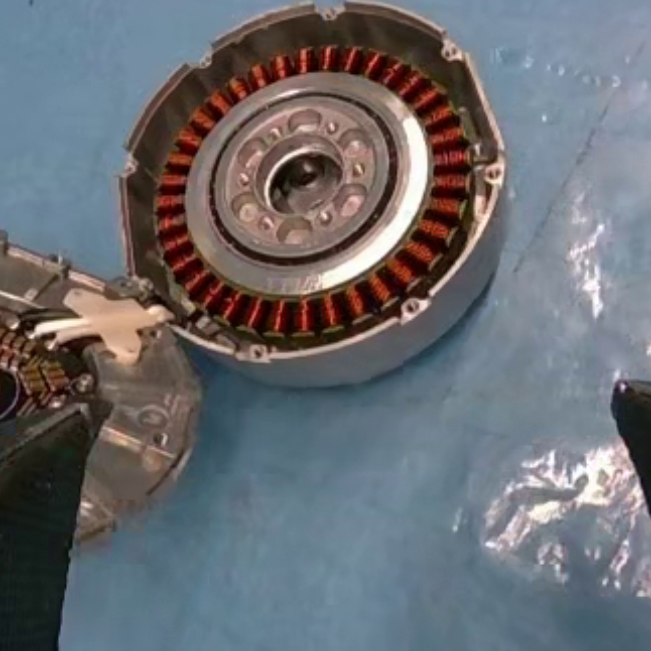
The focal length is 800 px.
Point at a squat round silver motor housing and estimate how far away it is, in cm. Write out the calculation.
Pixel: (317, 174)
Endpoints: (121, 194), (502, 194)
Size in pixels = 502 − 121 = 381 px
True size ≈ 8.4 cm
Distance = focal length × true size ÷ size in pixels = 800 × 8.4 ÷ 381 = 17.6 cm
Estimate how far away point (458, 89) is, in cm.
17.2
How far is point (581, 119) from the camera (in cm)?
18.9
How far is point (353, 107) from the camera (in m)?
0.175
